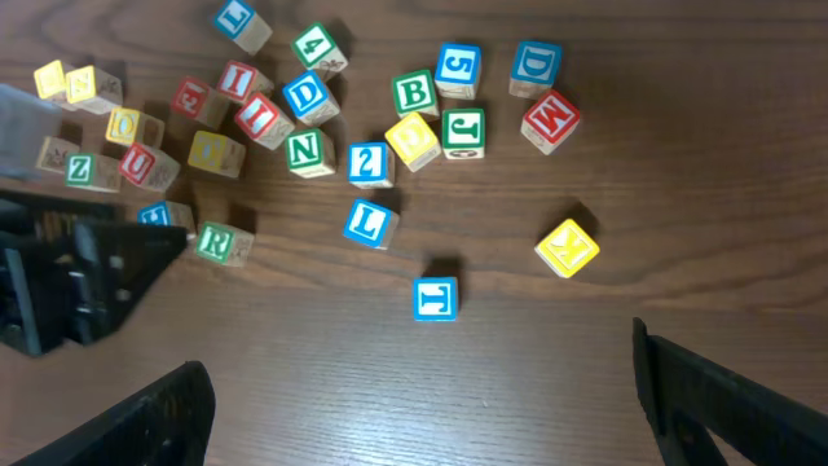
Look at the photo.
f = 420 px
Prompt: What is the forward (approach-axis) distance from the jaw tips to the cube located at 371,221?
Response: The cube located at 371,221: 21.7 cm.

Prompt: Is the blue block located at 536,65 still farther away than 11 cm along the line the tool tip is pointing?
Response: Yes.

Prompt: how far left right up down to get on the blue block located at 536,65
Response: Translate 8.9 cm right and 5.5 cm up.

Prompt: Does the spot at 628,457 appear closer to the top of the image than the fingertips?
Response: No.

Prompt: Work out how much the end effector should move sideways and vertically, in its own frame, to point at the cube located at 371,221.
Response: Move the gripper 3.0 cm left and 5.3 cm down.

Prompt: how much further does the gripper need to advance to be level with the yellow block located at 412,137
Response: Close to 24.4 cm.

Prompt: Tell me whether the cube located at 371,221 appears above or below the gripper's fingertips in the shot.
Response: In the shot, the cube located at 371,221 is above the gripper's fingertips.

